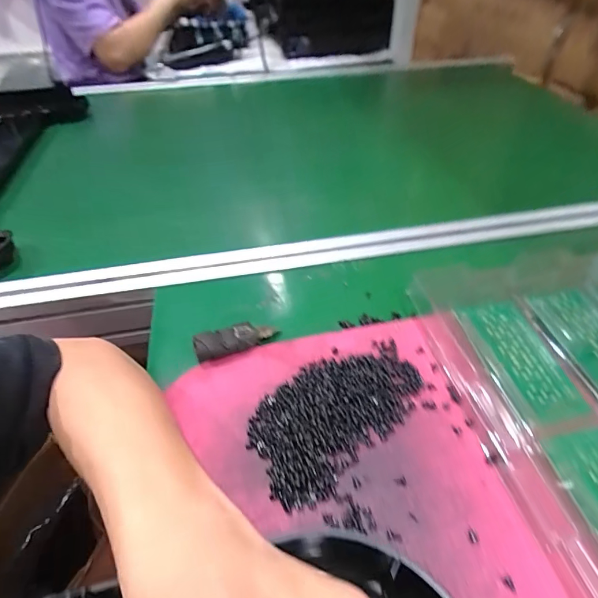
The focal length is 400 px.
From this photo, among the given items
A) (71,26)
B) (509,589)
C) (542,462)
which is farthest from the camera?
(71,26)

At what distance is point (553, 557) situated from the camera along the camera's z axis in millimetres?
219

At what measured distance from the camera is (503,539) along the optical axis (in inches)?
9.02

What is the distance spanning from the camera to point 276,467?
0.840 feet

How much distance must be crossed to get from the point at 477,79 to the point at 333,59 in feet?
1.18

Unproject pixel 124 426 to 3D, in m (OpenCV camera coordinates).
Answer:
(-0.099, 0.072, 0.225)

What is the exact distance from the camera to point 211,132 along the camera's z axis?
1.05 meters

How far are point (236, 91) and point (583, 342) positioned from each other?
821mm

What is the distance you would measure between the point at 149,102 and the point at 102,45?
21.5 cm

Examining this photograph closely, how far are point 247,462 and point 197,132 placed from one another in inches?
38.27

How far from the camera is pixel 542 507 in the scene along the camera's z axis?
23.5 centimetres

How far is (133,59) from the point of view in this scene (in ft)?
3.10

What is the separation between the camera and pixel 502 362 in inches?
11.91

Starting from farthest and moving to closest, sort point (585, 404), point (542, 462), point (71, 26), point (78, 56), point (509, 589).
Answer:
point (78, 56)
point (71, 26)
point (585, 404)
point (542, 462)
point (509, 589)

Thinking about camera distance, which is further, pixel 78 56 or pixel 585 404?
pixel 78 56

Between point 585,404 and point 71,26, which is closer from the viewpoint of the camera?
point 585,404

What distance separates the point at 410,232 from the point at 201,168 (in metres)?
0.93

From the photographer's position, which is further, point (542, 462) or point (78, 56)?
point (78, 56)

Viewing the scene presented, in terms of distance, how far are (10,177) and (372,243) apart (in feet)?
2.66

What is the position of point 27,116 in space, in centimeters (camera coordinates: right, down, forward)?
(-51.2, -34.4, 75.1)

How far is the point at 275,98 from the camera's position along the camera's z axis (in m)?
0.92

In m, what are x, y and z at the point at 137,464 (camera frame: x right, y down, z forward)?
(-0.082, 0.084, 0.201)

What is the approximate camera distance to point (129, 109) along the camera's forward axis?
84.4 centimetres
